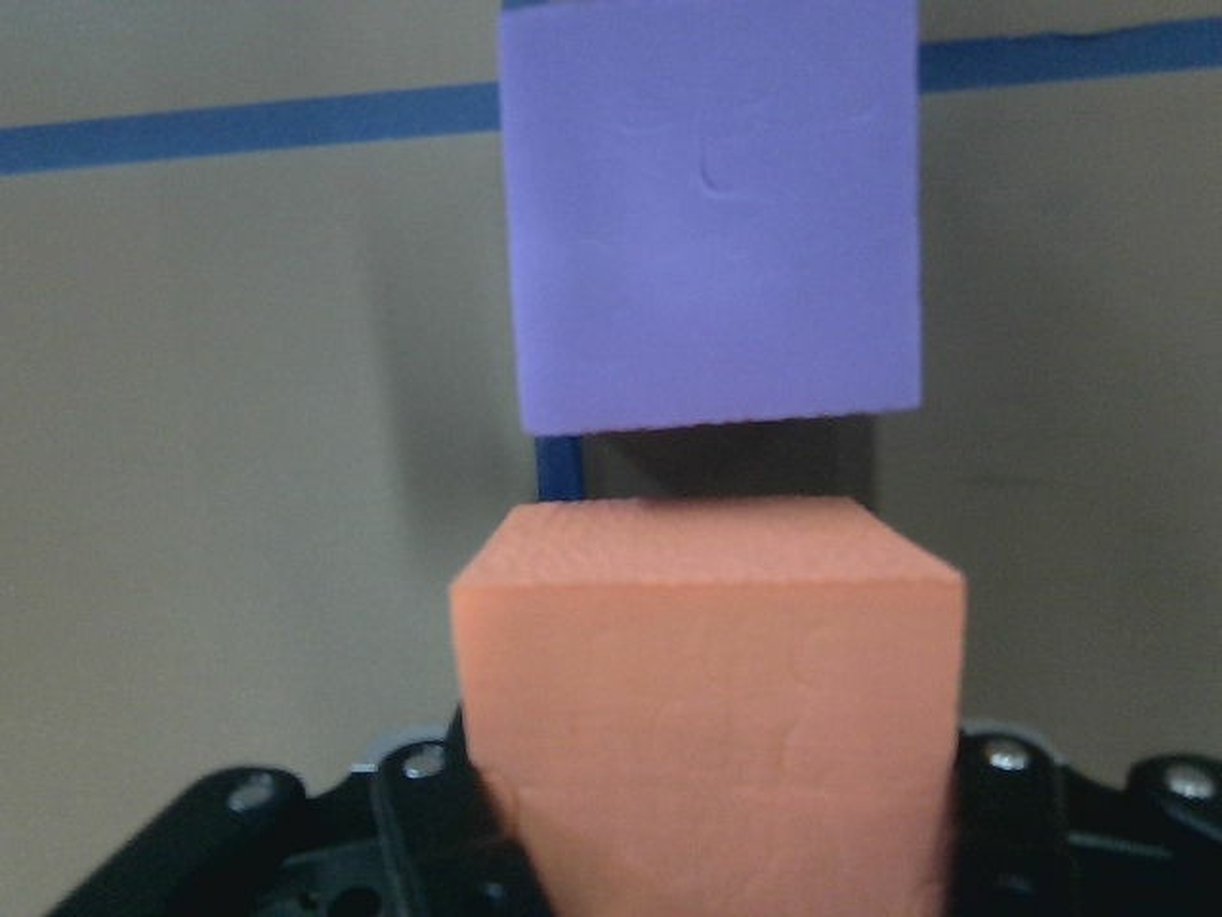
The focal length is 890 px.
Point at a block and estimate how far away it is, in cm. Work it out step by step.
Location: (711, 686)
Edge pixels: (464, 706), (955, 706)
Size in the image = 955 − 464 = 491 px
Physical size ≈ 5.7 cm
Distance = focal length × physical size ÷ size in the image = 890 × 5.7 ÷ 491 = 10.3 cm
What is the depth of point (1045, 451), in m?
0.19
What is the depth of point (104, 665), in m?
0.21
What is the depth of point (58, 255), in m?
0.20
